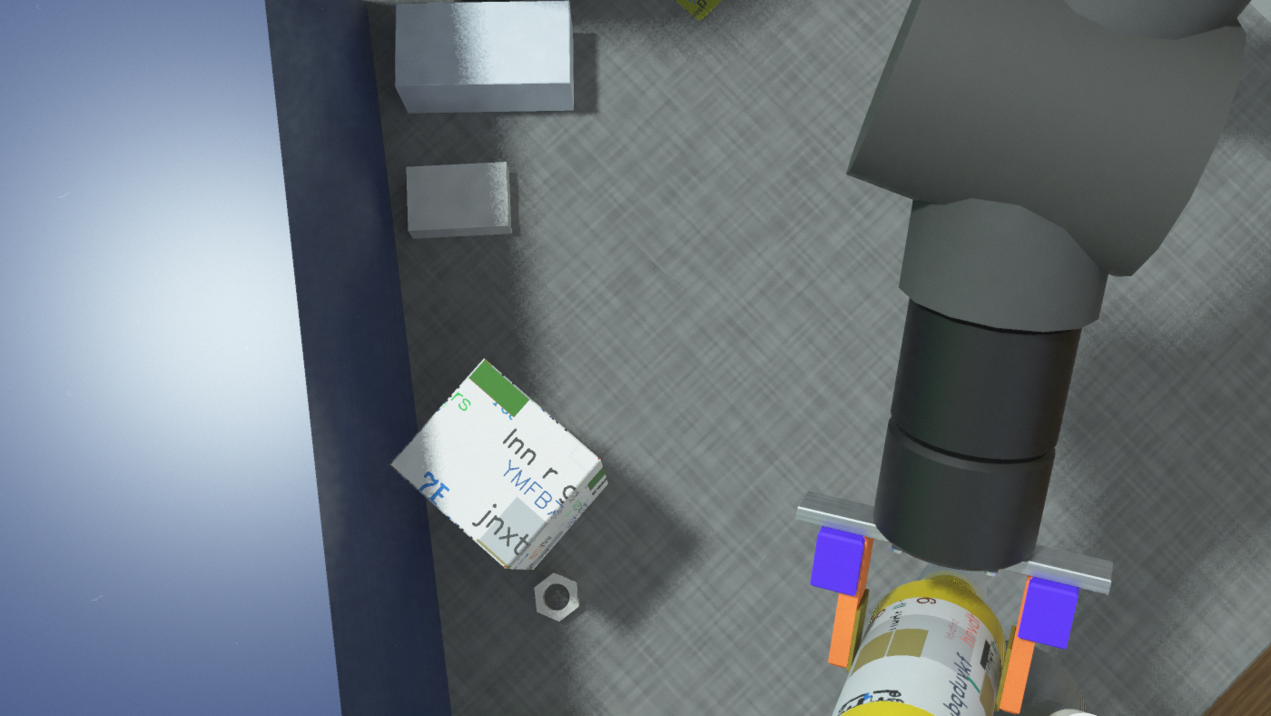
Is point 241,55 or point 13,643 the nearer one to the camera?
point 13,643

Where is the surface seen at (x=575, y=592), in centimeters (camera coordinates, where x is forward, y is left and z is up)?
(86.1, 3.7, -14.3)

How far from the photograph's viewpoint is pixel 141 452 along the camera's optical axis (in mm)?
576

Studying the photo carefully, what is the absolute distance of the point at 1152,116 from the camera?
42.5 cm

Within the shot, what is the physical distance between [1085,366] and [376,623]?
48.5cm

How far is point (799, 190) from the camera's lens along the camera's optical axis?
0.913m

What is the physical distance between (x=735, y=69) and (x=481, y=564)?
360mm

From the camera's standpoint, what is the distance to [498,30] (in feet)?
2.867

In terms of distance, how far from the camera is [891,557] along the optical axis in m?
0.878

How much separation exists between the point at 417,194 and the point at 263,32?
0.291 m

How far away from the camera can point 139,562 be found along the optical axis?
57.0cm

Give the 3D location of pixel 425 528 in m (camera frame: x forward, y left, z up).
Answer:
(0.862, 0.129, -0.104)

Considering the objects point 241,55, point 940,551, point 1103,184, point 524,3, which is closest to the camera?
point 1103,184

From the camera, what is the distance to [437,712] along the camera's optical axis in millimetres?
806

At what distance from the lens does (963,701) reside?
1.651ft

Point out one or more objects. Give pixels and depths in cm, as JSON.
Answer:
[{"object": "nut", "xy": [542, 603], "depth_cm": 86.0}]

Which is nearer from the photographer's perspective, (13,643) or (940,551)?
(940,551)

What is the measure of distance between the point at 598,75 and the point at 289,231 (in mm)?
379
